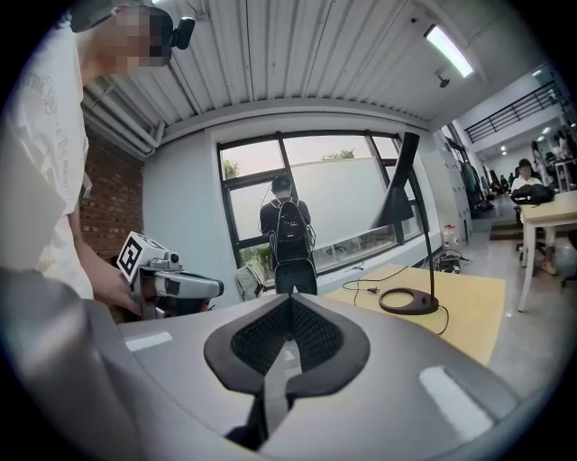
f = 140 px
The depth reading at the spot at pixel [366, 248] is 6.5 ft.
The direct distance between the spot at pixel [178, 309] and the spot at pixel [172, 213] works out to 5.8 ft.
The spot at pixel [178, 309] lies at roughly 0.5 ft from the camera.
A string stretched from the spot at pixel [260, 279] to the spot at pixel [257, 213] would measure 2.8 ft.
